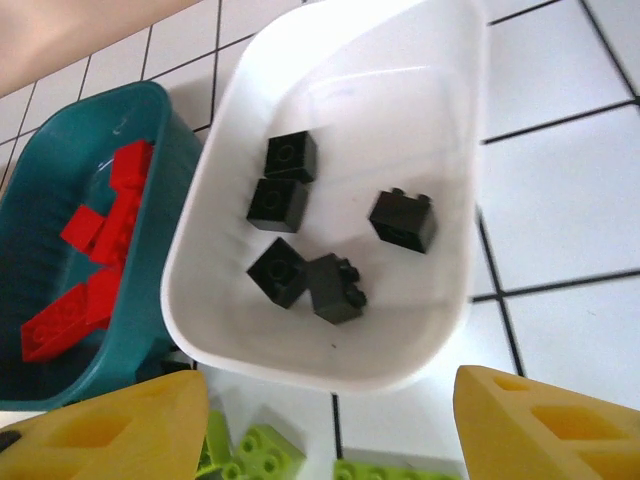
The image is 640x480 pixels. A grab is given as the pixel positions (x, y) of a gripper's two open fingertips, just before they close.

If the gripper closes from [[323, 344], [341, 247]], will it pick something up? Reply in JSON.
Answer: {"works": true}

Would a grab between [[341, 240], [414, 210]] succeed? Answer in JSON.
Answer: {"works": false, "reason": "misses"}

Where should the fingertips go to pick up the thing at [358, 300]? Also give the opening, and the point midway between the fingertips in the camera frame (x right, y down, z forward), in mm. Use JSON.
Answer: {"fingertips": [[305, 305], [380, 279]], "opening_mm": 48, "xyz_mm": [13, 29, 238]}

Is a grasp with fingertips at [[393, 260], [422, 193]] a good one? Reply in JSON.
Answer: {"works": true}

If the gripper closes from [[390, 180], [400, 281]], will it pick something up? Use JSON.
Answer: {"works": true}

